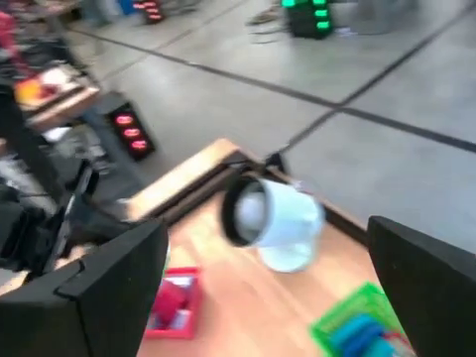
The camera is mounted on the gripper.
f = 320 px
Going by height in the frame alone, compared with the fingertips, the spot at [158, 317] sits lower.
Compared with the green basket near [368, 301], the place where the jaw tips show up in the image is higher.
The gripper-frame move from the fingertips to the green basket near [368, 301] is 16.8 centimetres right, 26.7 centimetres down and 26.3 centimetres forward.
